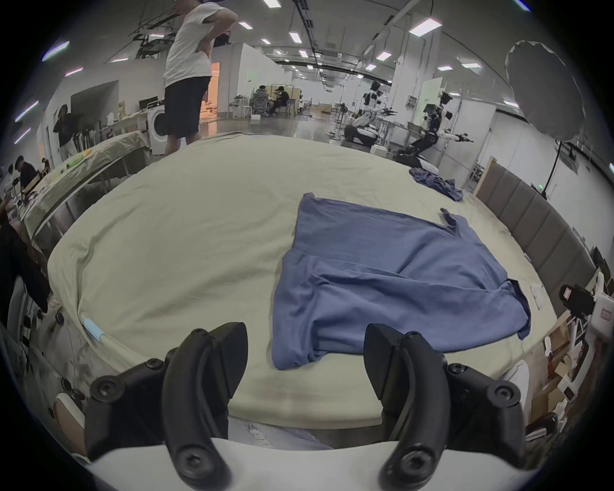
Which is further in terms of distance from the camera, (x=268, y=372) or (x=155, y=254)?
(x=155, y=254)

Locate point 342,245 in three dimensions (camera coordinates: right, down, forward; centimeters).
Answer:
(6.1, -0.2, 30.5)

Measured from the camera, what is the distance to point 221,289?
0.691 feet

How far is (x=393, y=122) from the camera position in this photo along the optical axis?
2900 mm

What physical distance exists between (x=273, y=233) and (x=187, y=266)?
0.489ft

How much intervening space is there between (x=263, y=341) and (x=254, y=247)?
0.476 ft

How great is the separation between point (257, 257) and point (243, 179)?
0.285 meters

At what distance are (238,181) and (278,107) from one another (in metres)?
6.765

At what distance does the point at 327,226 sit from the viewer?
33.8 cm

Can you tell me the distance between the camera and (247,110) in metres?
4.679

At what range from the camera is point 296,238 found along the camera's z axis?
11.73 inches

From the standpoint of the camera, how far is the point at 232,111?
15.611 feet

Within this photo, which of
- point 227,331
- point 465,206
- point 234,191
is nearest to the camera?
point 227,331

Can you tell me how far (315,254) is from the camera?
27.9 cm

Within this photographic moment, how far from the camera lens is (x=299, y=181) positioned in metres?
0.475

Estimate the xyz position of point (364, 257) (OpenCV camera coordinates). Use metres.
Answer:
(0.096, 0.018, 0.292)

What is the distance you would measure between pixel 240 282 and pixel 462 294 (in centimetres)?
36.9

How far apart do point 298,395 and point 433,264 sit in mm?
333

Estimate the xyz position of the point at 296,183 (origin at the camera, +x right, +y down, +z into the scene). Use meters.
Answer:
(-0.028, -0.170, 0.466)

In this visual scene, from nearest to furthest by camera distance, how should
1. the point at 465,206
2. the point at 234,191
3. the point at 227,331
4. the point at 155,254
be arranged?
1. the point at 227,331
2. the point at 155,254
3. the point at 234,191
4. the point at 465,206

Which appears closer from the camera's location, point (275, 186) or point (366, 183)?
point (275, 186)

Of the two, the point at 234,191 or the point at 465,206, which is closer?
the point at 234,191

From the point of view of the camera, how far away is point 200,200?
1.145ft
